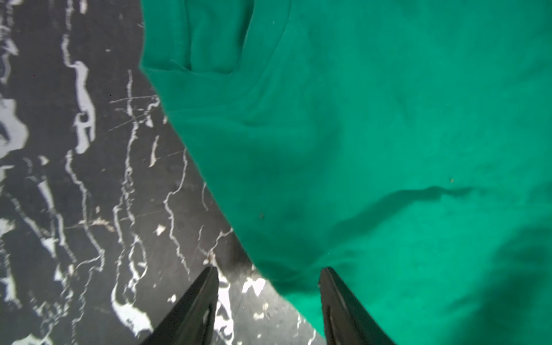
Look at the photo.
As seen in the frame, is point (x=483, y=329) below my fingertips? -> yes
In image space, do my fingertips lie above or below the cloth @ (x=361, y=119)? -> below
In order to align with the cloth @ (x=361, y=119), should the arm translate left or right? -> right
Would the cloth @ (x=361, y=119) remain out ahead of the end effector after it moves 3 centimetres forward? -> yes
